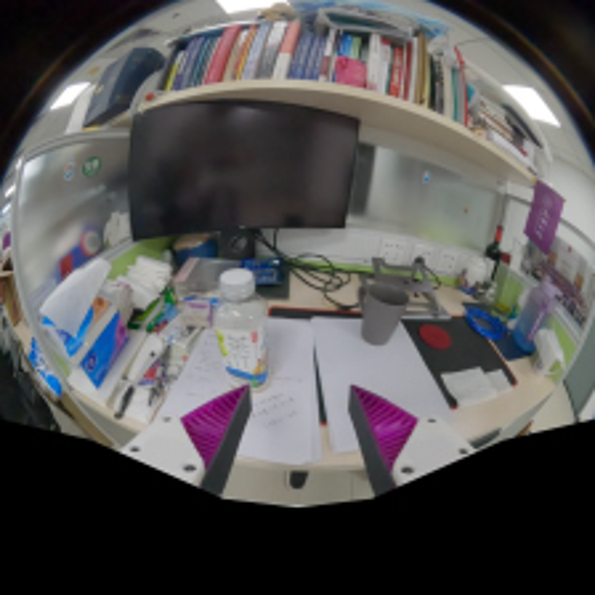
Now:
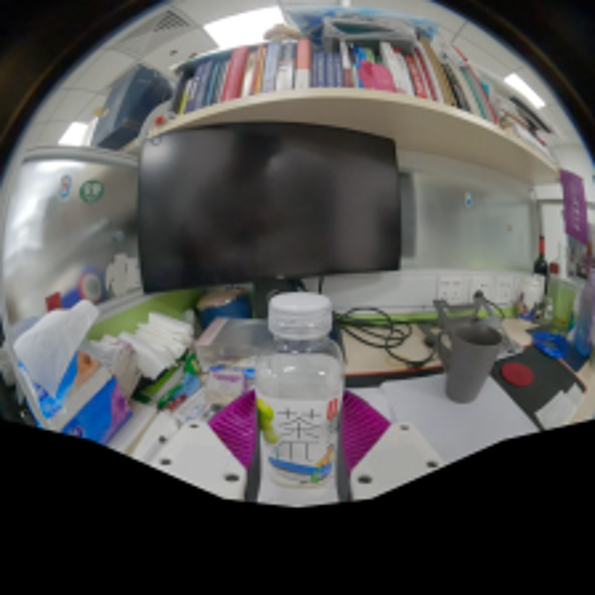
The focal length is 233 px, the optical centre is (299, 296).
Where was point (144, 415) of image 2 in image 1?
[138, 338]
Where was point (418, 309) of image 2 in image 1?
[360, 262]
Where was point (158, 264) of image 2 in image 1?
[145, 217]
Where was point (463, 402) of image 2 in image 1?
[374, 344]
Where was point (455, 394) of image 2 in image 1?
[368, 337]
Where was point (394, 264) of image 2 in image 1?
[341, 224]
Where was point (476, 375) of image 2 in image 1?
[380, 326]
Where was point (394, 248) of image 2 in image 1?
[342, 212]
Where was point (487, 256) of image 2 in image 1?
[436, 228]
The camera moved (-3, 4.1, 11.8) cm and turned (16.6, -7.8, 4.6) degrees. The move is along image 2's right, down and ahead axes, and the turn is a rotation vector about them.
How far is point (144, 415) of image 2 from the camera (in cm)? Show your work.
Match in image 1: (138, 338)
Lens distortion: too large to triangulate
Estimated depth ~ 23.3 cm
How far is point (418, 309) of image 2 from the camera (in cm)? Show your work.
Match in image 1: (360, 262)
Lens distortion: too large to triangulate
Estimated depth ~ 55.8 cm
